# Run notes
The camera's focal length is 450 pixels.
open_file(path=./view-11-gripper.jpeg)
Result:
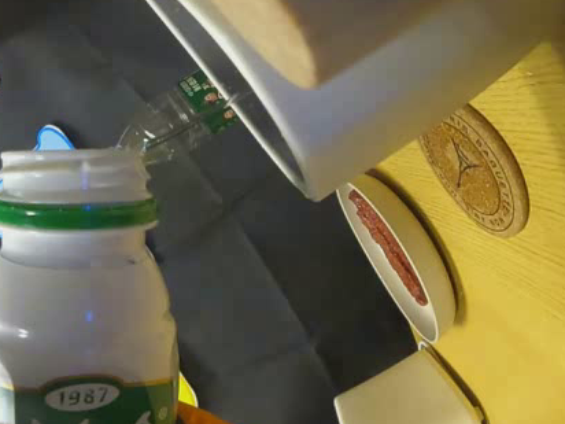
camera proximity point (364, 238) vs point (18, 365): point (18, 365)
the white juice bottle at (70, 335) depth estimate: 3.1 in
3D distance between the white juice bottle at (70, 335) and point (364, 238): 17.2 in
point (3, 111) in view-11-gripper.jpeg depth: 29.1 in
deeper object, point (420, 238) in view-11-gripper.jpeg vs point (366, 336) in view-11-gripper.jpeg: point (366, 336) in view-11-gripper.jpeg
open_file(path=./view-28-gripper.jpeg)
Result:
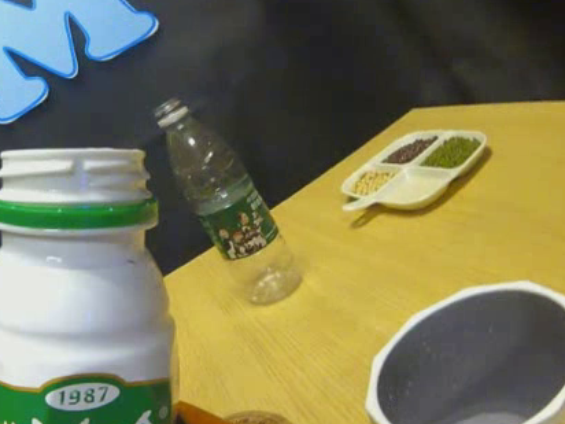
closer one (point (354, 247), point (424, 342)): point (424, 342)
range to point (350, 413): 9.3 in
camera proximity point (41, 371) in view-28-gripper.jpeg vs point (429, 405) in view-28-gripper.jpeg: point (41, 371) in view-28-gripper.jpeg
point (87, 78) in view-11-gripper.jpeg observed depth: 28.4 in
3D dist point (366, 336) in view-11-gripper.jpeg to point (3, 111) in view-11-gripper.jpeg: 32.8 in
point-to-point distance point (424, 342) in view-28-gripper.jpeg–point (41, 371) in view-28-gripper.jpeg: 5.3 in
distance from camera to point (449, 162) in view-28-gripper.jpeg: 19.0 in
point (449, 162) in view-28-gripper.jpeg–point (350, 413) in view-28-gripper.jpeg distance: 13.5 in
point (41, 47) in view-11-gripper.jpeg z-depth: 28.3 in
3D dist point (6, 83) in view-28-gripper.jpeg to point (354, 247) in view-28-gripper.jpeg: 23.3 in
